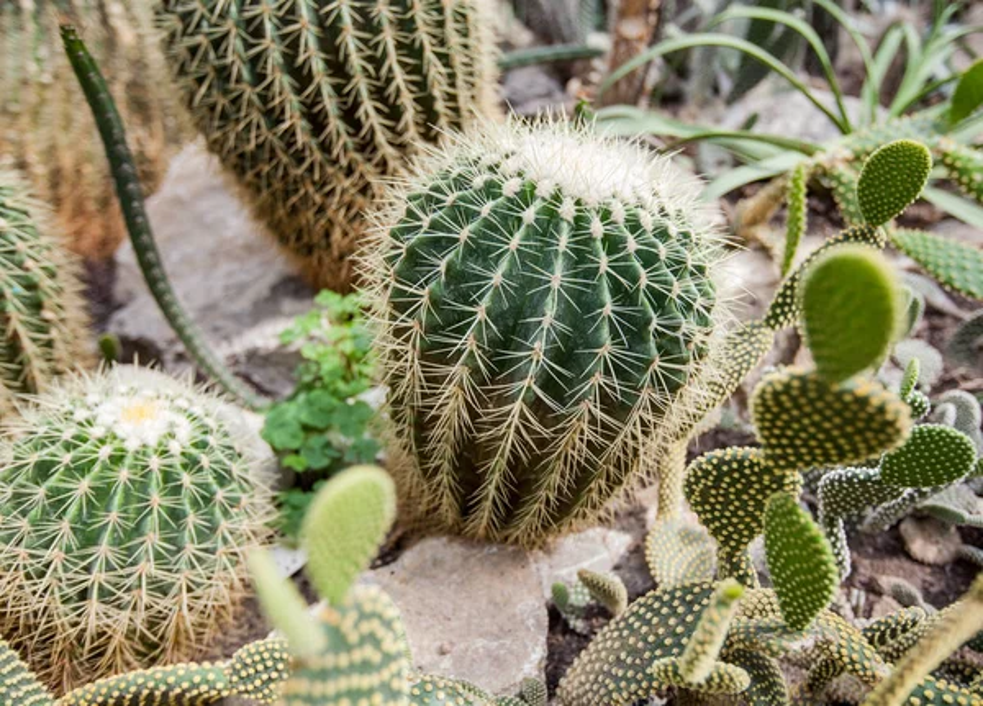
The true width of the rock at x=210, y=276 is 17 cm.
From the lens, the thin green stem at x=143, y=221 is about 105 cm away.
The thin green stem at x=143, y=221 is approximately 2 cm in width.
